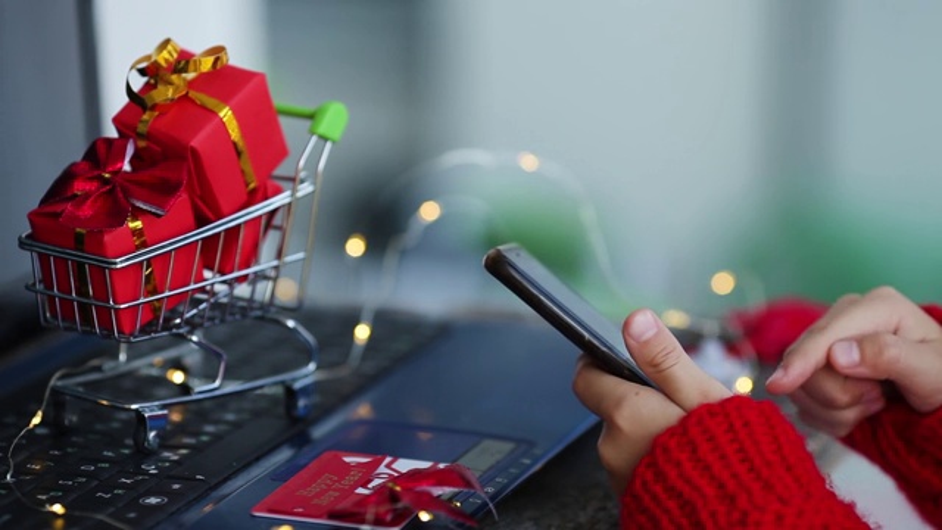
Checking: how far is the smartphone from my camera right now? Measure in centimetres. Round it. Return JSON.
Answer:
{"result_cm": 64}
I'd like to know the distance between the smartphone @ <564, 309> and the shopping cart basket @ <199, 296>. Measure in centimetres. Round it. Return JSON.
Answer:
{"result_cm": 15}
Along the viewing direction, how far away is the small red gift box @ <114, 230>? Measure in centimetres. Round it. Return JSON.
Answer:
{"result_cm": 65}
Report the depth value at the green cart handle grip. Measure in centimetres. Round it. Return JSON.
Answer:
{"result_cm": 74}
Which sits closer to the camera, the surface at <159, 11> or the shopping cart basket @ <199, 296>, in this frame? Return JSON.
Answer:
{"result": "shopping cart basket @ <199, 296>"}
